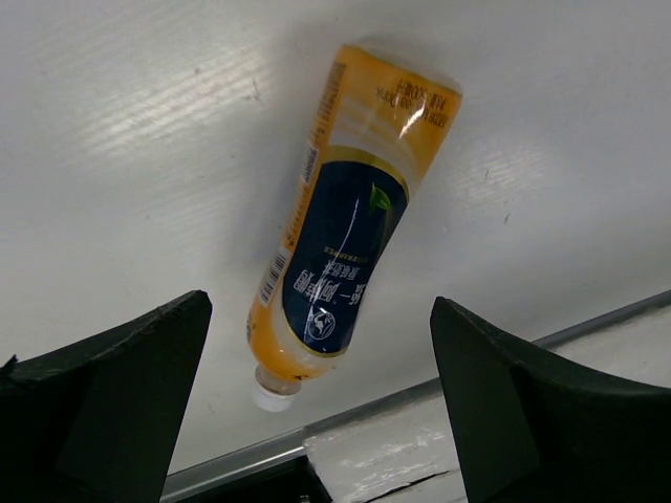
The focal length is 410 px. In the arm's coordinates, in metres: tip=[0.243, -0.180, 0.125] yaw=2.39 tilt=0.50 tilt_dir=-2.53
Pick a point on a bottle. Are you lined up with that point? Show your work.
Bottle: pixel (383, 121)
Spot straight below the gripper: (310, 242)
Error right in the picture ≈ 0.032 m
Error up in the picture ≈ 0.058 m
Picture right, in the arm's axes = (cos(yaw), sin(yaw)) = (cos(2.39), sin(2.39)) = (-0.731, 0.683)
Picture up, in the arm's axes = (-sin(yaw), cos(yaw)) = (-0.683, -0.731)
Move = error right × picture right + error up × picture up = 0.032 × (-0.731, 0.683) + 0.058 × (-0.683, -0.731) = (-0.063, -0.021) m
New position = tip + move = (0.243, -0.180) + (-0.063, -0.021) = (0.180, -0.201) m
Length of the move = √((-0.063)² + (-0.021)²) = 0.066 m
Lined up (within 0.02 m)? 0.066 ≥ 0.02, so no
